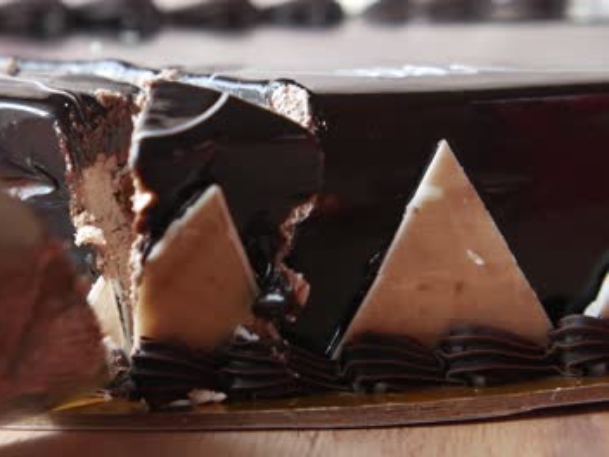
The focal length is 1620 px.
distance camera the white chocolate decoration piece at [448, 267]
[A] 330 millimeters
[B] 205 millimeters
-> [A]
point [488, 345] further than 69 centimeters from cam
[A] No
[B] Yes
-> [A]
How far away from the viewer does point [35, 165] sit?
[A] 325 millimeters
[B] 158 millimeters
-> [A]
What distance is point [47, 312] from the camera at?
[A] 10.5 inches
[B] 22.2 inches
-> [A]
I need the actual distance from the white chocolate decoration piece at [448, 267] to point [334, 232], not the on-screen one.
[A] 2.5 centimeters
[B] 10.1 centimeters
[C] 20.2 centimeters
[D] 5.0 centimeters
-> [A]
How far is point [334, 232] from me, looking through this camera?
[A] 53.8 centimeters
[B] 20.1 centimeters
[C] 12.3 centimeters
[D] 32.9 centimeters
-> [D]
